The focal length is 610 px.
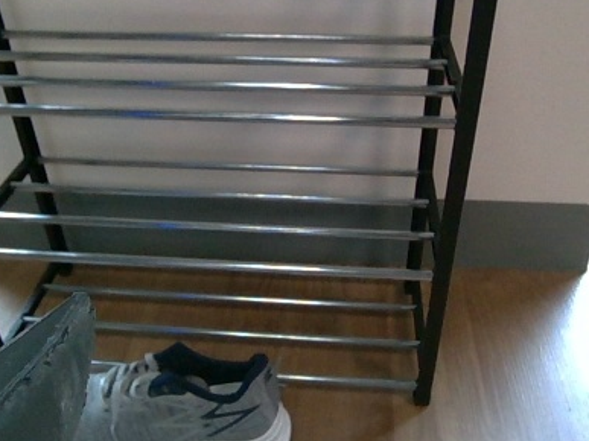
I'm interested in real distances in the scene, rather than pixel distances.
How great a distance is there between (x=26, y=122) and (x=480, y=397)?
0.621m

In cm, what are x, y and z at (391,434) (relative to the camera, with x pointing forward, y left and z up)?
(65.8, -10.3, -22.6)

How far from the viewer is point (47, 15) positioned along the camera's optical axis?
24.65 inches

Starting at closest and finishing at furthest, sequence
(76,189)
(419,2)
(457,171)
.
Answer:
(457,171) → (419,2) → (76,189)

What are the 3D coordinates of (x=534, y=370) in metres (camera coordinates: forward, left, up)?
(0.725, -0.284, -0.177)

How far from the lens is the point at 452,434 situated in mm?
659

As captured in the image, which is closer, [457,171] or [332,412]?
[457,171]

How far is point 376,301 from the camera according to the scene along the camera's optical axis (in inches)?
31.77

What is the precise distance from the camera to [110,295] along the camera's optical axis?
0.821 meters

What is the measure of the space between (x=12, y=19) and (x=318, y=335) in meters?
0.502

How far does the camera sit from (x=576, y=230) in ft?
2.665

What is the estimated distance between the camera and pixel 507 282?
843 mm

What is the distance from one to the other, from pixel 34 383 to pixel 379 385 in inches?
25.74

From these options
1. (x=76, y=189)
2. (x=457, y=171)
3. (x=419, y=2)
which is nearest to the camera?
(x=457, y=171)

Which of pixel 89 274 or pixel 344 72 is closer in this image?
pixel 344 72

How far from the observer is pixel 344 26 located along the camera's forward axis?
2.012 feet

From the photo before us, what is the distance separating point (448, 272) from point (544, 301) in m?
0.329

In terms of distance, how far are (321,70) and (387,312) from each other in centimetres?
32.8

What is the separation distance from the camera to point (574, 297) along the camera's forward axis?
81.7 centimetres

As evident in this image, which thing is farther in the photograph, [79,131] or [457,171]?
[79,131]

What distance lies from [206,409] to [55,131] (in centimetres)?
39.6

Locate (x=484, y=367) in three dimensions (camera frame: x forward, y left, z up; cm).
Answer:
(73.0, -22.6, -17.4)

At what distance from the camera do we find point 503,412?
680 millimetres
